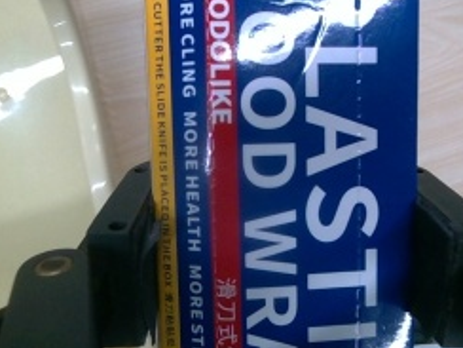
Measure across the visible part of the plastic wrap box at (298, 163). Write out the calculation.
True span ~ 5.3 cm
Endpoints: (152, 163), (414, 163)
Span in the image = 414 - 152 = 262 px
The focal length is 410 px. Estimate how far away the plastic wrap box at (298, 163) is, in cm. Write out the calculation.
Depth = focal length * true span / span in the image = 410 * 5.3 / 262 = 8.3 cm
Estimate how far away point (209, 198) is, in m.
0.082
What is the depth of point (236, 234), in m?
0.082
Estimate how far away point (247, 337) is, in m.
0.084
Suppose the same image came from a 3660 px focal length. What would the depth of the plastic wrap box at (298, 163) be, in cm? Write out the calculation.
Depth = focal length * true span / span in the image = 3660 * 5.3 / 262 = 74.0 cm
